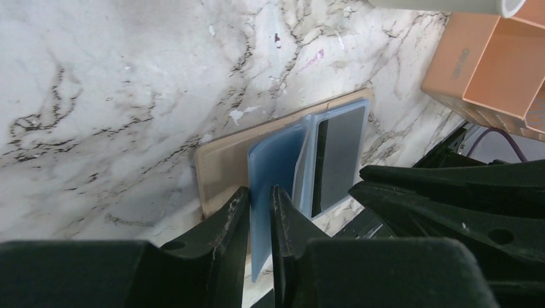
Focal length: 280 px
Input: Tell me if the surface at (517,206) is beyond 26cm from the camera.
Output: No
